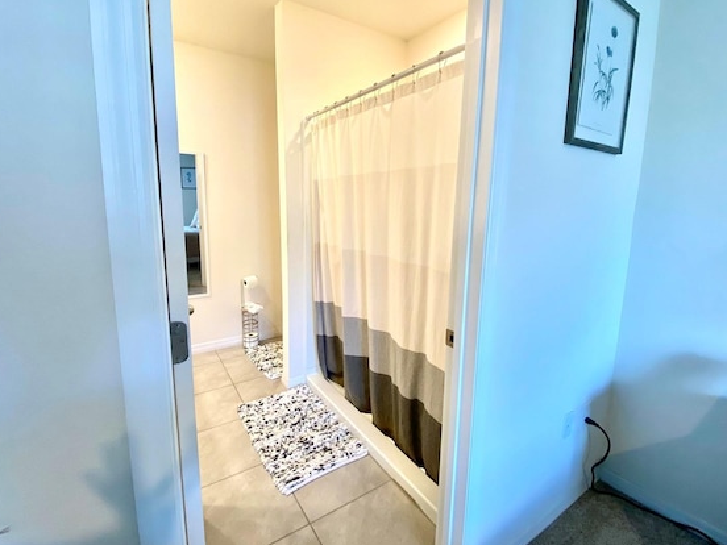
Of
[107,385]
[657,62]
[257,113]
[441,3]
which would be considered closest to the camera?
[107,385]

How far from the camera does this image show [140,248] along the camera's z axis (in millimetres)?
565

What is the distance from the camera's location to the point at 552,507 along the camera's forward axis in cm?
152

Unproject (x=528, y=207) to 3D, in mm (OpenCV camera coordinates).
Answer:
(494, -199, 1030)

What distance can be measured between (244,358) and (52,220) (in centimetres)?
256

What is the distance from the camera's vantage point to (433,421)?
5.08 feet

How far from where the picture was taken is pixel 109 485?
623mm

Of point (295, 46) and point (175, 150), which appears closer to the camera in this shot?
point (175, 150)

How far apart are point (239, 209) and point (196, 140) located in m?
0.62

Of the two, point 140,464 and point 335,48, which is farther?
point 335,48

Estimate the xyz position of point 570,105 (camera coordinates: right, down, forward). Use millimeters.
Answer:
(638, -517, 1048)

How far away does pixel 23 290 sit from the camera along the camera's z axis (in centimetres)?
50

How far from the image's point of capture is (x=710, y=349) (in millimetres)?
1360

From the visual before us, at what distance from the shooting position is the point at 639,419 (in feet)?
5.19

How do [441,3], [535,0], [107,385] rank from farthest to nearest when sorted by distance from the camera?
[441,3]
[535,0]
[107,385]

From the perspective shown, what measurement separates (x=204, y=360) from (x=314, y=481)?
1.57 metres

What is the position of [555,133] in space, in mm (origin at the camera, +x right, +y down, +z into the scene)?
(583, -427, 1039)

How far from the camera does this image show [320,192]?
7.22ft

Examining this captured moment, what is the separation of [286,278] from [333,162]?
0.87 metres

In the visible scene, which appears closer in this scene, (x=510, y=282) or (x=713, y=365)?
(x=510, y=282)

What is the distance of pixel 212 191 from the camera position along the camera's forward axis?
278 centimetres

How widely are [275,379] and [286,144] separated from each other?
1674mm

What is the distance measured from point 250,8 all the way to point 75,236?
2.18 metres
